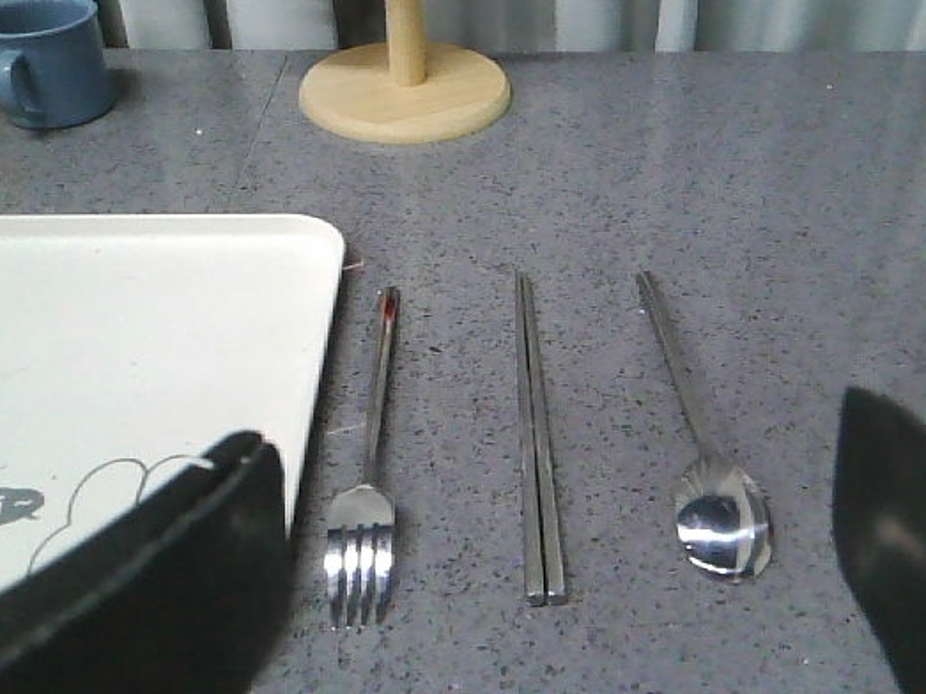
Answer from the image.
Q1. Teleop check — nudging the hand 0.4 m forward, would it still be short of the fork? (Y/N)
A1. N.

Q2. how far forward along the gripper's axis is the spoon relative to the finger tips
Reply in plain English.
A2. Still 0.187 m.

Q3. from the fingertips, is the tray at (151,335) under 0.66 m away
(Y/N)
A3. Y.

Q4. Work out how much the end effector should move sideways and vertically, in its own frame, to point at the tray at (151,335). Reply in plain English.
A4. In the end effector's frame, pointing the fingers straight at the tray at (151,335) calls for a shift of 0.192 m left and 0.112 m down.

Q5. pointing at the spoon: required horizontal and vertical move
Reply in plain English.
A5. The move is 0.063 m right and 0.144 m down.

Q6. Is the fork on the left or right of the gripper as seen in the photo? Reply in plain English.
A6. Going by the photo, left.

